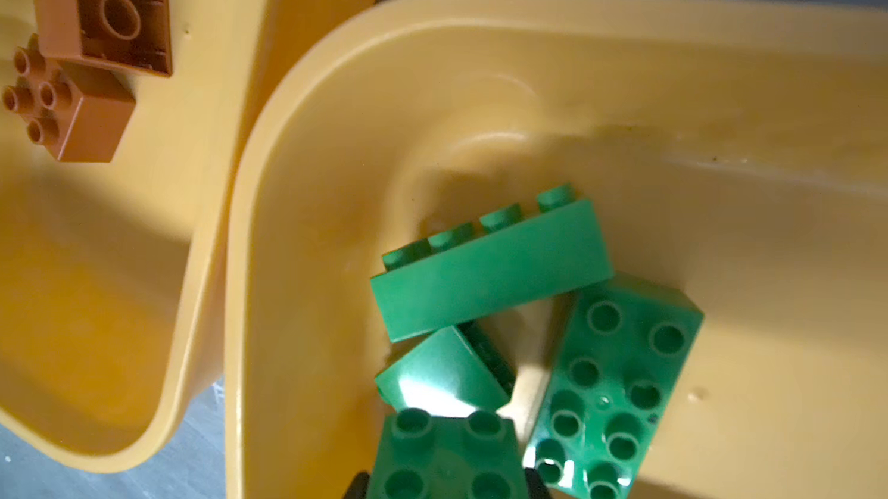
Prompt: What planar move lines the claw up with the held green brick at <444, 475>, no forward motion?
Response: Jog 0.3 cm right and 1.5 cm up.

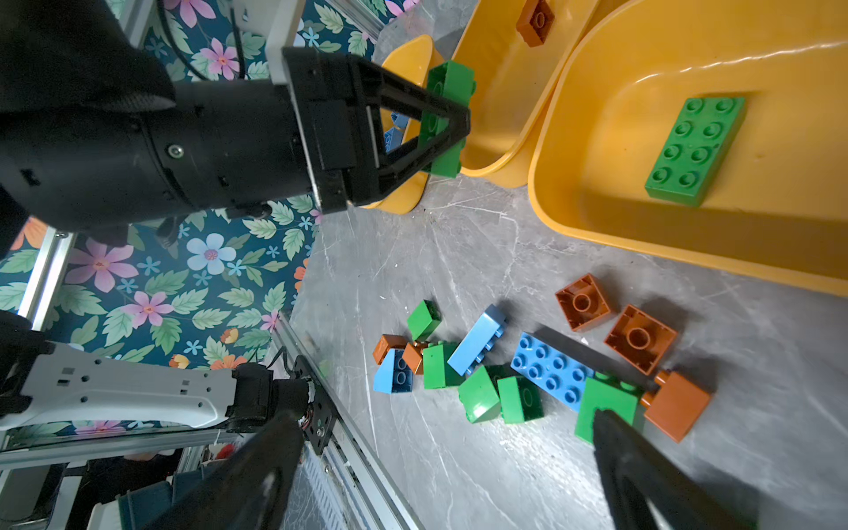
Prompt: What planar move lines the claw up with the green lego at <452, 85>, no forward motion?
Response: Jog 0.9 cm right and 9.3 cm up.

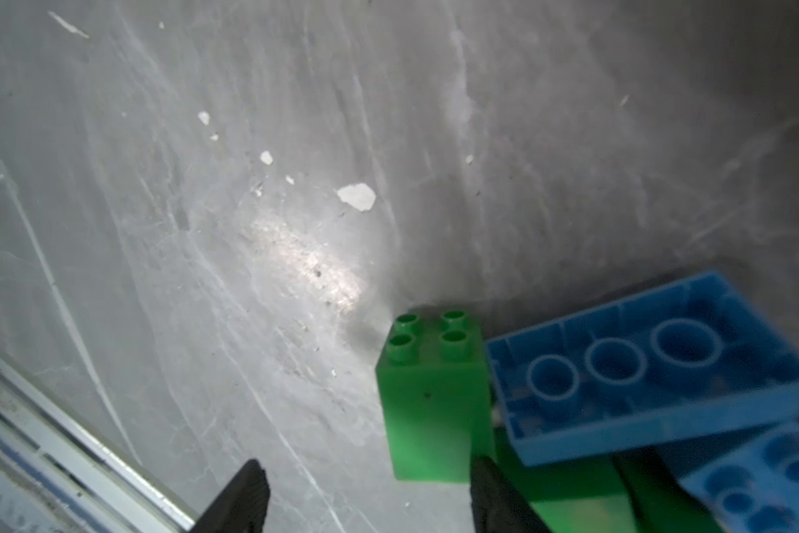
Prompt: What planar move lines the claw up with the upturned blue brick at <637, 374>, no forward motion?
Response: Jog 7.1 cm right and 3.1 cm up.

